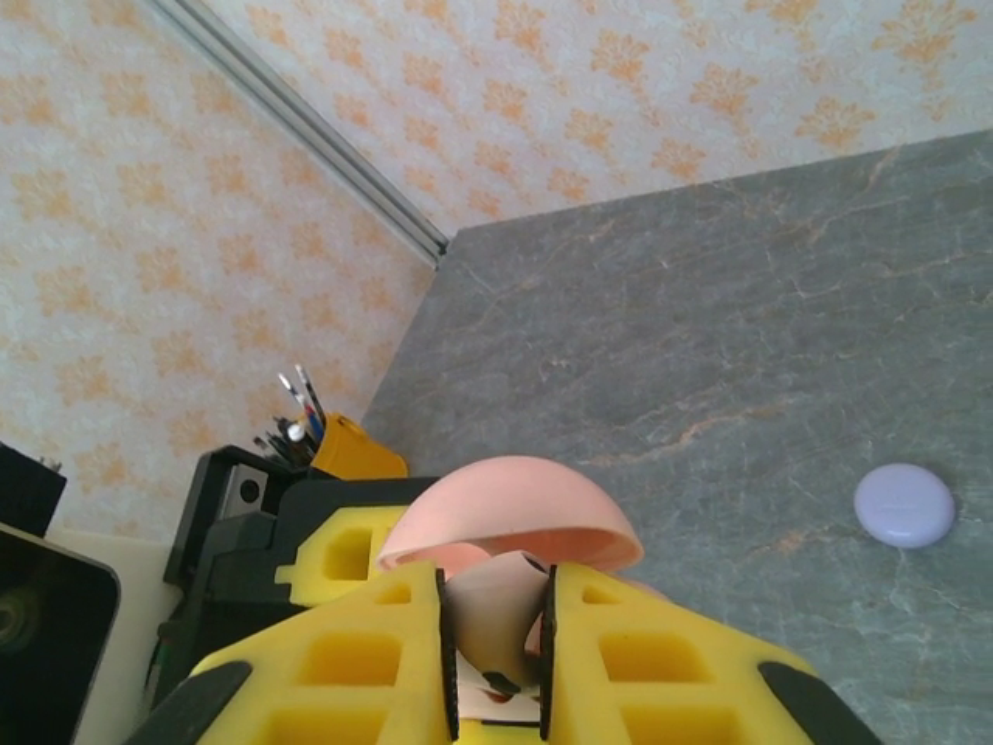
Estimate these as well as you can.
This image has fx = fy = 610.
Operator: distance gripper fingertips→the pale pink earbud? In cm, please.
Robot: about 0.9 cm
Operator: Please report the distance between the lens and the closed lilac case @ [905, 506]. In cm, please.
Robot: about 34.4 cm
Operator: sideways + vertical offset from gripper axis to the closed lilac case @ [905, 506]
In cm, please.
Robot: 23.0 cm to the right / 15.0 cm down
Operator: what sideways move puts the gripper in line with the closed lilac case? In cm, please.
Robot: 23.0 cm to the right
